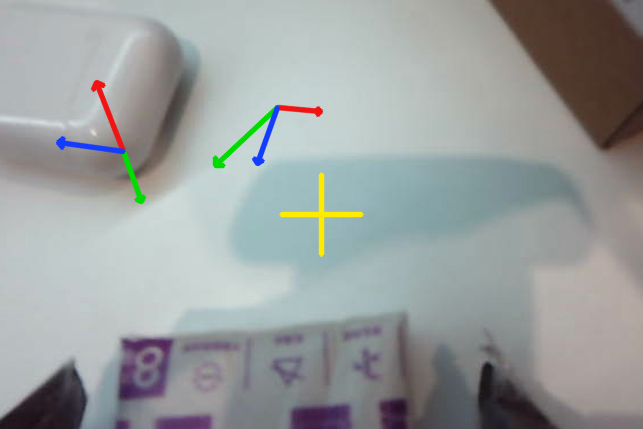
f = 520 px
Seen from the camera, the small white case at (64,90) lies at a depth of 12.1 centimeters.
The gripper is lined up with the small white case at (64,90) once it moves 5.2 centimeters left and 3.8 centimeters up.
